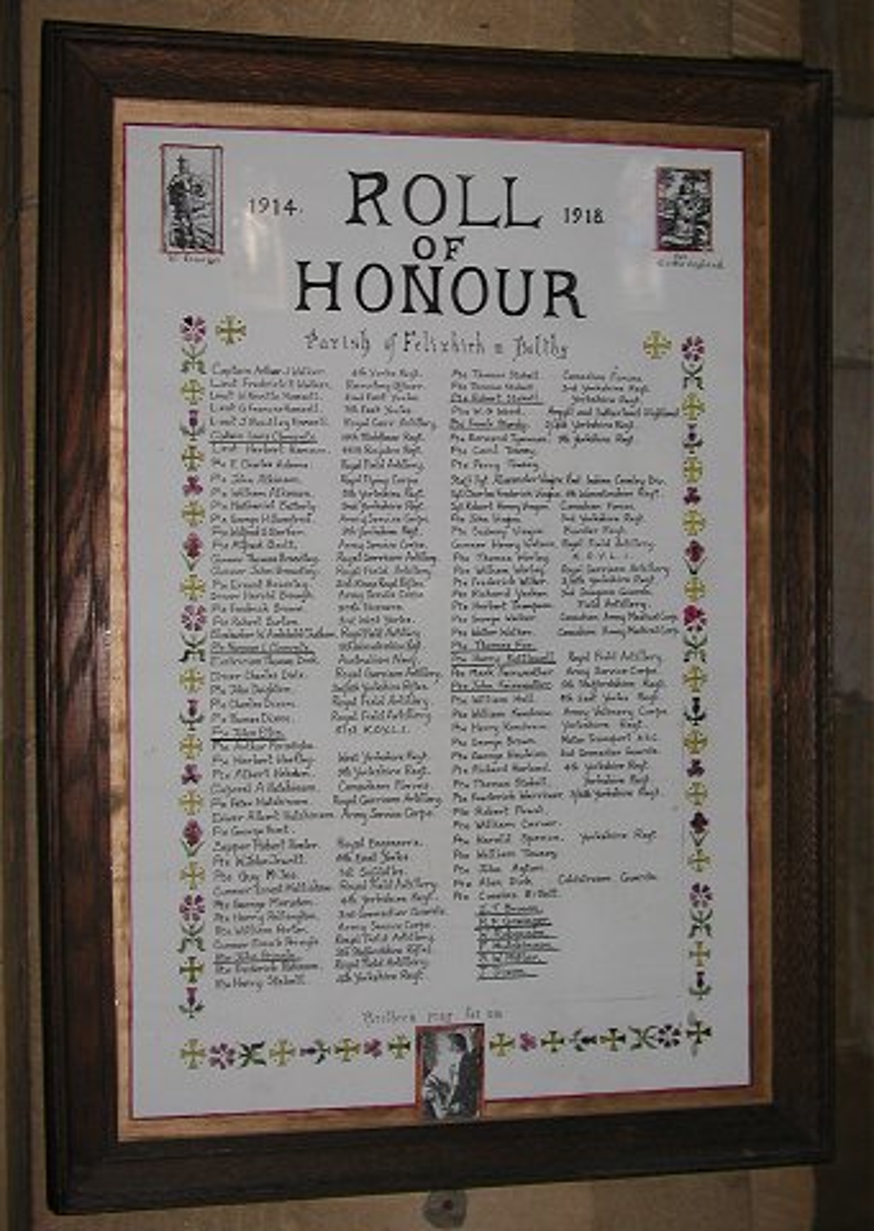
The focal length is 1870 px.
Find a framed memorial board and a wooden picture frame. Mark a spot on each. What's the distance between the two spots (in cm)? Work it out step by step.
Framed memorial board: at (429, 621), depth ≈ 129.2 cm
Wooden picture frame: at (129, 619), depth ≈ 127.1 cm
Difference in the image plane ≈ 20.3 cm
Depth difference = 129.2 - 127.1 = 2.1 cm
Total distance = √(difference in the image plane² + depth difference²) = √(20.3² + 2.1²) = 20.4 cm
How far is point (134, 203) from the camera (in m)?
1.271
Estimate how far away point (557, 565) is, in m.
1.306
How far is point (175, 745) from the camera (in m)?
1.272
